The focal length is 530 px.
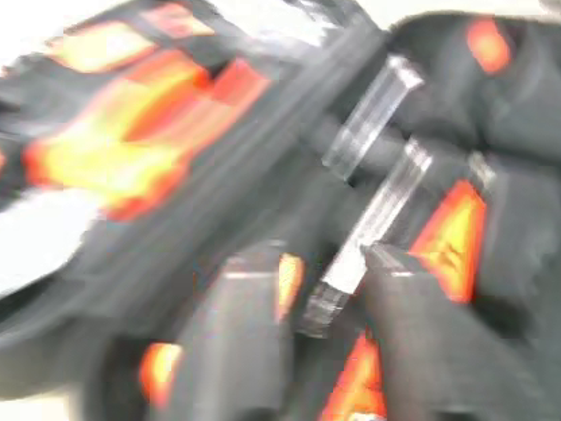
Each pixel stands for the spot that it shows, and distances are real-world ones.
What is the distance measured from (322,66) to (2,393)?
0.168m

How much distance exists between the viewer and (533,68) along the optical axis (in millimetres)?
227

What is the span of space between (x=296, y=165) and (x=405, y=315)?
4.79 inches

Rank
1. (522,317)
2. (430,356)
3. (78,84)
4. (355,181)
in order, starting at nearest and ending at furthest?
(430,356)
(522,317)
(355,181)
(78,84)

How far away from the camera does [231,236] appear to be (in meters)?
0.169

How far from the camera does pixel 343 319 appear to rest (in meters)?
0.150

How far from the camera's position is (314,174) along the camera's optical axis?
0.189 meters

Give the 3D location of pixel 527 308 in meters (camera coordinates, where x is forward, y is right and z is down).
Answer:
(0.147, 0.069, 0.027)

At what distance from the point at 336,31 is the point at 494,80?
2.94 inches

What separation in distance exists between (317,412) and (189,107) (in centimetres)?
13.4

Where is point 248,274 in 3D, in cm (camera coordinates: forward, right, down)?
(8.1, -0.5, 1.0)

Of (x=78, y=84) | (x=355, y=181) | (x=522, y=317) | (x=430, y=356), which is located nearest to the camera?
(x=430, y=356)

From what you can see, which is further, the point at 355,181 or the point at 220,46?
the point at 220,46

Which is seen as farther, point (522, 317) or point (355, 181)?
point (355, 181)

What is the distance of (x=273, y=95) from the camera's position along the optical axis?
0.215m

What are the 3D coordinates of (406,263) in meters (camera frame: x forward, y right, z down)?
(0.091, 0.022, 0.009)

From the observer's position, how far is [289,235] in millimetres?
168

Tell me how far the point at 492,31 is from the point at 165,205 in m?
0.171

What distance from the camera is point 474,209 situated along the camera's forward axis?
0.543ft

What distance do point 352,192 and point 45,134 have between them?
119mm

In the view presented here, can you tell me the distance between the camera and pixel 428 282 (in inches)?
3.32

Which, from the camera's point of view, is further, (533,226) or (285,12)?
(285,12)

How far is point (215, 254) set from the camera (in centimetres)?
16.5
